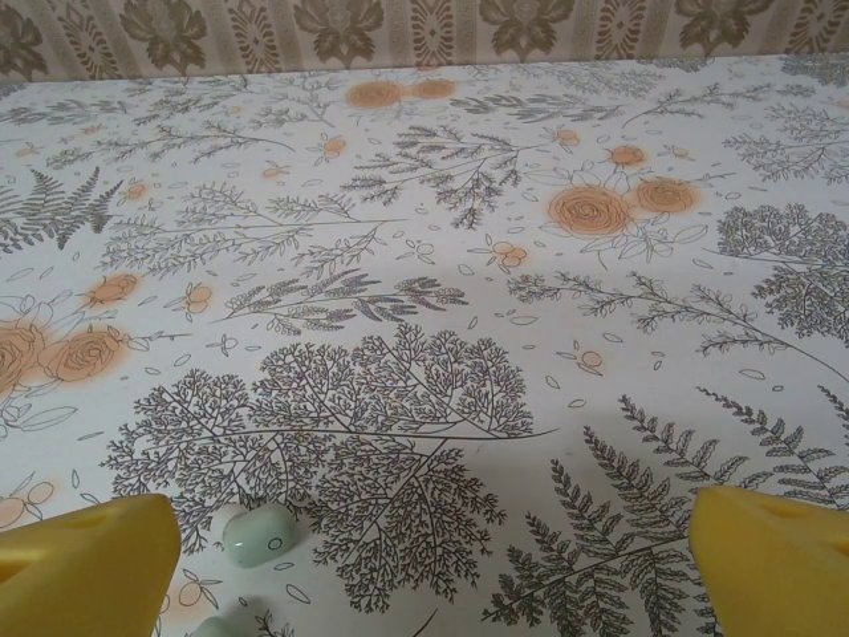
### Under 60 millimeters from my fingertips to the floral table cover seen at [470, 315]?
No.

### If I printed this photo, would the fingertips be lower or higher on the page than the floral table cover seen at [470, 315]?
Lower.

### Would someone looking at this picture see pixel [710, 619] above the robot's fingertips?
No.

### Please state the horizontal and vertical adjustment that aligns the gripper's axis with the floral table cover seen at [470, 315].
Right 18 millimeters; down 20 millimeters.

